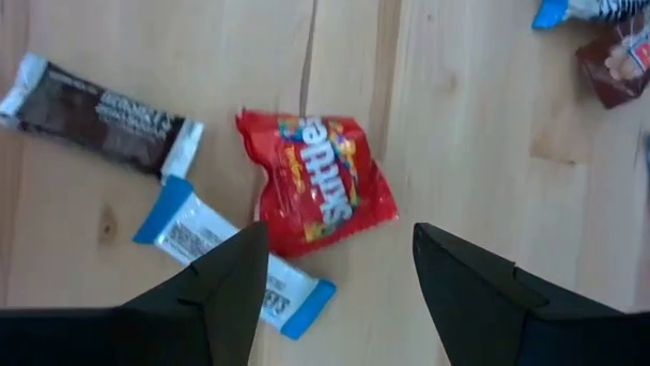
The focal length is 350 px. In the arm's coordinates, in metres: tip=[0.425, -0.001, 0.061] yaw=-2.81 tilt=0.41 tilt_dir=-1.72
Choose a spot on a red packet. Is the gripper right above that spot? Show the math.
Red packet: pixel (318, 184)
Spot straight below the gripper: (314, 221)
Error right in the image ≈ 0.001 m
Error up in the image ≈ 0.015 m
Image right, in the arm's axes = (cos(yaw), sin(yaw)) = (cos(-2.81), sin(-2.81)) = (-0.946, -0.326)
Image up, in the arm's axes = (-sin(yaw), cos(yaw)) = (0.326, -0.946)
Move = error right × image right + error up × image up = 0.001 × (-0.946, -0.326) + 0.015 × (0.326, -0.946) = (0.004, -0.015) m
New position = tip + move = (0.425, -0.001) + (0.004, -0.015) = (0.429, -0.016) m
Length of the move = √(0.004² + (-0.015)²) = 0.016 m
Lined up (within 0.02 m)? 0.016 < 0.02, so yes
